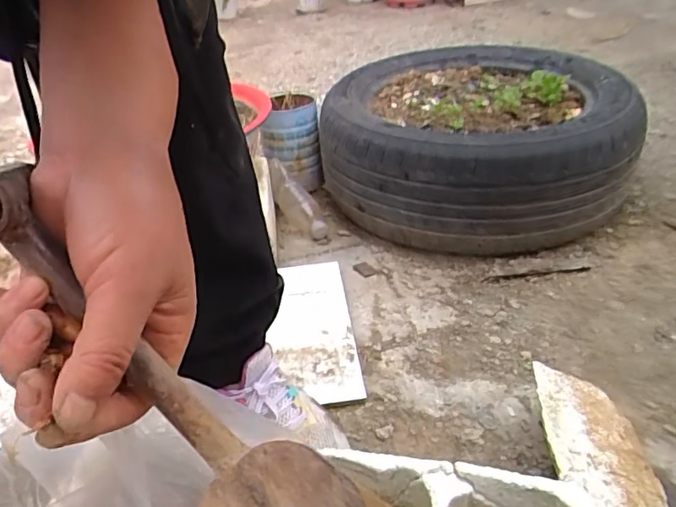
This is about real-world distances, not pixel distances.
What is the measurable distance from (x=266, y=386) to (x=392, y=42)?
1.757m

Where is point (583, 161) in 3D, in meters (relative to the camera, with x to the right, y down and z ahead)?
(0.349, -0.130, 0.765)

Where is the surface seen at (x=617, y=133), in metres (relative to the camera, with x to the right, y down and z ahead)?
(0.404, -0.173, 0.777)

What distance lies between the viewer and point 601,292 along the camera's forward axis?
745mm

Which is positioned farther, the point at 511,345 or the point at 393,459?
the point at 511,345

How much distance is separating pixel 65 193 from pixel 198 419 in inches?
4.34

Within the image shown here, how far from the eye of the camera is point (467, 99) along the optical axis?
1.000 metres

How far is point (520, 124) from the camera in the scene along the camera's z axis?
0.913 meters

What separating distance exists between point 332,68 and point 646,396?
1514 mm

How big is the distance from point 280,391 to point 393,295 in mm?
303

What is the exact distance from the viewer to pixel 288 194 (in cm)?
105.0

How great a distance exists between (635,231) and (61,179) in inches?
35.92

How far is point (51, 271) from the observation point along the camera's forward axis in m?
0.218

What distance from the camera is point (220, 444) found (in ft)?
0.770

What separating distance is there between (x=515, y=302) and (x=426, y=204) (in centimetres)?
19.9

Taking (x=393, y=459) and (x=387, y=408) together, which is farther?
(x=387, y=408)

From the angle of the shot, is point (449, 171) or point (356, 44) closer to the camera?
point (449, 171)

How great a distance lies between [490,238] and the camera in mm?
830

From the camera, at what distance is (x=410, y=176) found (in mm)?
832

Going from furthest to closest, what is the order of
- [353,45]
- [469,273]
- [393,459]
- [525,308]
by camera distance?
1. [353,45]
2. [469,273]
3. [525,308]
4. [393,459]

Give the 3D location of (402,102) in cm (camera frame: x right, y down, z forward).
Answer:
(12.6, -29.3, 104.5)

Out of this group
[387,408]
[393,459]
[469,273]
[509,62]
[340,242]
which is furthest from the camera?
[509,62]

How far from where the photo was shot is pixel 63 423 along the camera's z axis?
0.202 m
